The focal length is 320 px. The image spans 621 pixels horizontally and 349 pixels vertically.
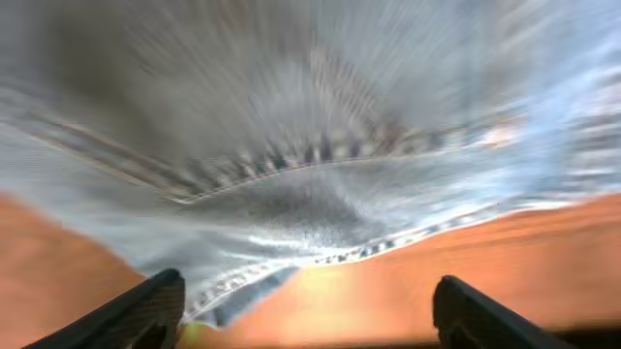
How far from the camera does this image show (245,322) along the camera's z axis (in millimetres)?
275

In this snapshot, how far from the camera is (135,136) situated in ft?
0.441

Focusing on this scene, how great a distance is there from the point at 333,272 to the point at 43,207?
6.88 inches

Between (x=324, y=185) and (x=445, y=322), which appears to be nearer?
(x=445, y=322)

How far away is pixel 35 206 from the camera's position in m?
0.160

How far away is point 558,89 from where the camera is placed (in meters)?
0.132

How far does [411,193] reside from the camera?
17.1 centimetres

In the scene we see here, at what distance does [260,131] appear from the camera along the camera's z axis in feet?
0.449

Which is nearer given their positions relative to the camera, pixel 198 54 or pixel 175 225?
pixel 198 54

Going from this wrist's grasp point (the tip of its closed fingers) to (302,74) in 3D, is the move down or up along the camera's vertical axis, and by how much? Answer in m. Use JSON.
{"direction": "up", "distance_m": 0.072}

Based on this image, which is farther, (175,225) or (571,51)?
(175,225)

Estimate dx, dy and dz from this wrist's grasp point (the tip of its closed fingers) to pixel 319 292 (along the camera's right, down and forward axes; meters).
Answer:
(0.007, 0.057, 0.149)

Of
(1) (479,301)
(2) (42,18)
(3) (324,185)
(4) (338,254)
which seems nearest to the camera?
(1) (479,301)

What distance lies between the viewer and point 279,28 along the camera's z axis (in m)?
0.108

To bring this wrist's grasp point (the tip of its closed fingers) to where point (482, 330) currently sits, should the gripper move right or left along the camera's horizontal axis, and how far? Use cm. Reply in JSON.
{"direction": "right", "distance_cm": 4.0}

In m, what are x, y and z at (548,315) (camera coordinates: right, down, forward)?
(0.235, 0.139, 0.308)

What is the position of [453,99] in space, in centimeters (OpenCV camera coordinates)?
(6.0, -3.2, 13.2)

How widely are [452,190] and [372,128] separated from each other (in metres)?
0.066

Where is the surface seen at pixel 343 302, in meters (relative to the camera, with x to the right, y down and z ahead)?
(0.026, 0.105, 0.259)

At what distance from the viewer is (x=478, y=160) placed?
157mm

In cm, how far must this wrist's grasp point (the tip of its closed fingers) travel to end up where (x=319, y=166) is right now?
6.9

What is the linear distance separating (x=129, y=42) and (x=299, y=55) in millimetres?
59

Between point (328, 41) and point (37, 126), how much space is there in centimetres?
12.3

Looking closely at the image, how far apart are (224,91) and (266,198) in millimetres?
63

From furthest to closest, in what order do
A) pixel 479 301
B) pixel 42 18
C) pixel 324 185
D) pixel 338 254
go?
pixel 338 254
pixel 324 185
pixel 42 18
pixel 479 301

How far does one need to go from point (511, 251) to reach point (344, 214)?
0.435ft

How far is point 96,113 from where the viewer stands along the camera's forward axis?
4.96 inches
